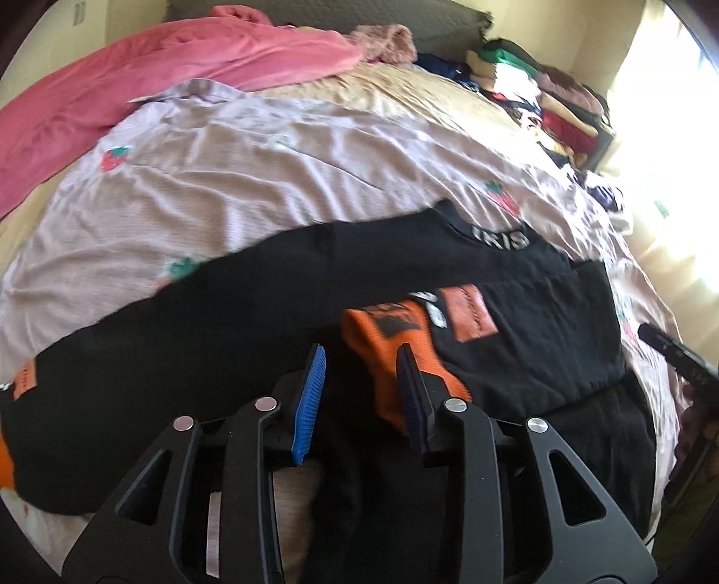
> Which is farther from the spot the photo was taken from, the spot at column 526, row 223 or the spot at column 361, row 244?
spot at column 526, row 223
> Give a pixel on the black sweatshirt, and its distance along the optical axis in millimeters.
column 188, row 332, 144 mm
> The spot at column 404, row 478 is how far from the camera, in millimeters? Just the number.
120
